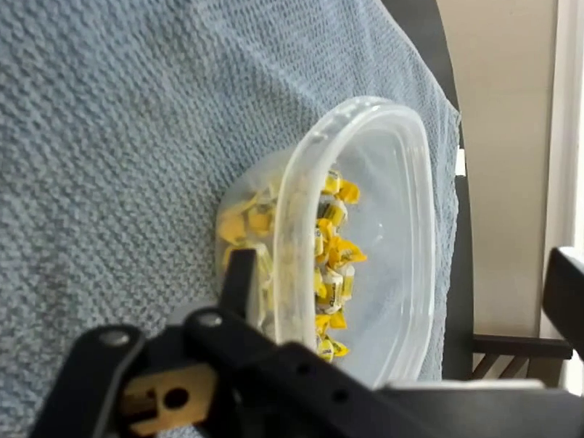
Please give distance of the point at (90, 360) from the lunchbox located at (395, 207).
about 35.2 centimetres
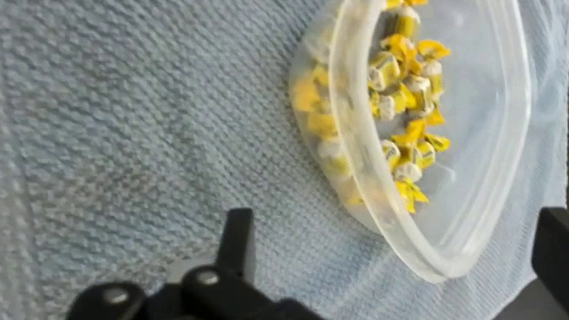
Please give distance of the lunchbox located at (474, 118) from the point at (165, 201).
about 28.4 centimetres
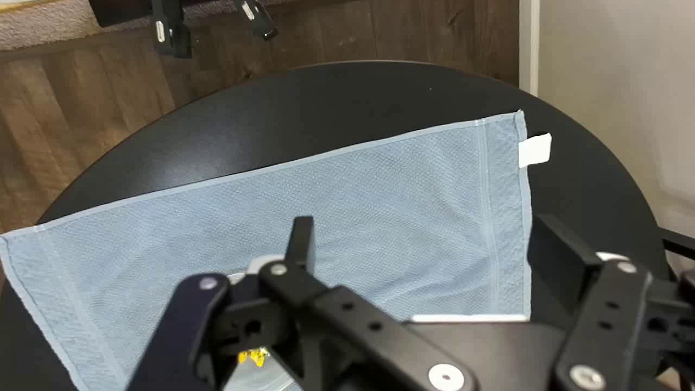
Please give distance of the point at (190, 21) from the towel located at (380, 185).
about 83.3 centimetres
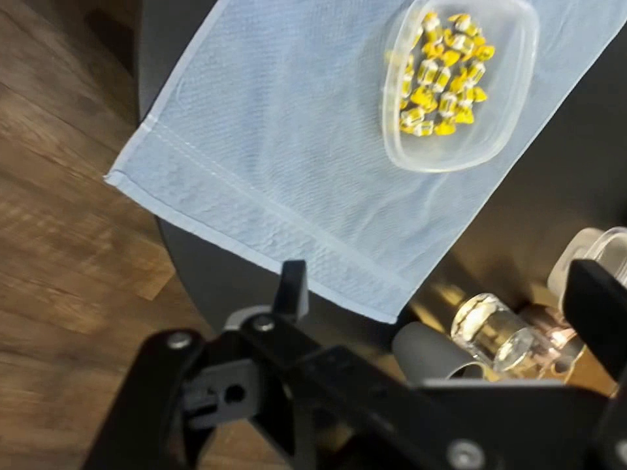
Please give distance of the lunchbox located at (454, 153) from the point at (326, 376).
about 44.4 centimetres
